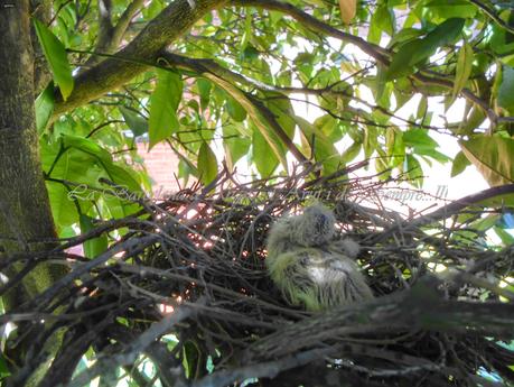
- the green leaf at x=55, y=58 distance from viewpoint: 71cm
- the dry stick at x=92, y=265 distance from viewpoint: 55cm
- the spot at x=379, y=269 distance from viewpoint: 69cm
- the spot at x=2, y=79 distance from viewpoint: 69cm
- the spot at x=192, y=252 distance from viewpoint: 65cm
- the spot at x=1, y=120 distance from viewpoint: 69cm
